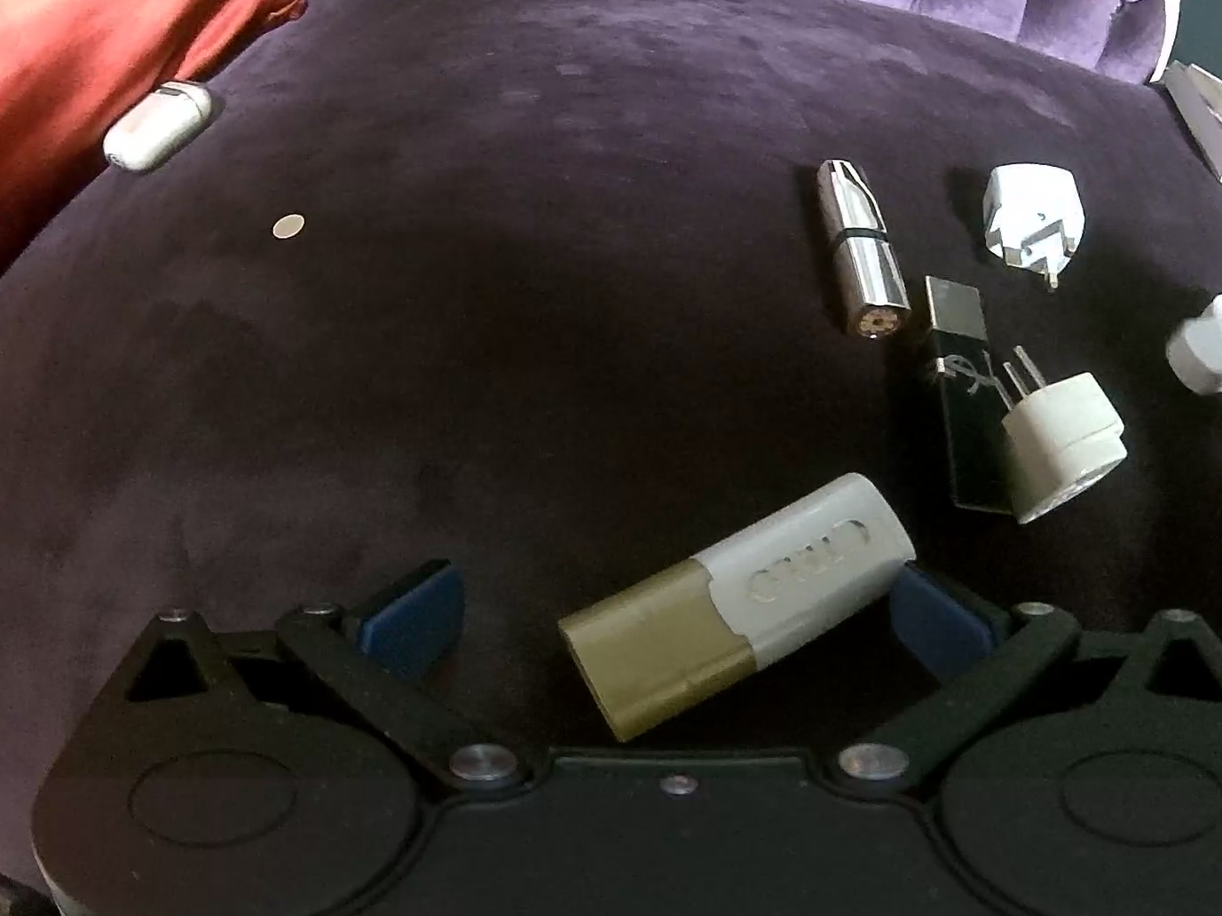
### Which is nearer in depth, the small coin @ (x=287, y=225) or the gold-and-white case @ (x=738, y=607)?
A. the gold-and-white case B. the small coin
A

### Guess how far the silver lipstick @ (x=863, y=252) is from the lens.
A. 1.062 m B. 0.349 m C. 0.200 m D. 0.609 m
C

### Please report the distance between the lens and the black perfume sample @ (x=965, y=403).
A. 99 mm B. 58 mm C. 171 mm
C

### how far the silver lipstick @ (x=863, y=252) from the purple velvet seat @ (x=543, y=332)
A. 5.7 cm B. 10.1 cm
B

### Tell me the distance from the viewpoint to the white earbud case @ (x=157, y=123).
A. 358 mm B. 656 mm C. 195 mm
C

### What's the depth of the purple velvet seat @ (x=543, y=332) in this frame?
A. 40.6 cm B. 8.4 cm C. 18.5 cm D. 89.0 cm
C

